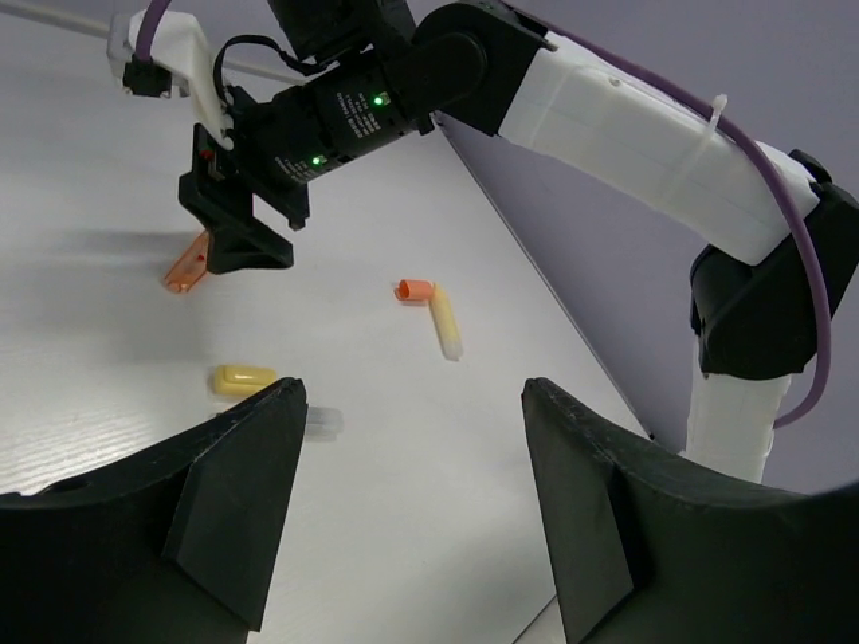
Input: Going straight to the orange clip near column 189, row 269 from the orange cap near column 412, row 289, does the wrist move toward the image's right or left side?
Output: Left.
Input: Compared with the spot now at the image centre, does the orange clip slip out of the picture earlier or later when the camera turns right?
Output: Earlier.
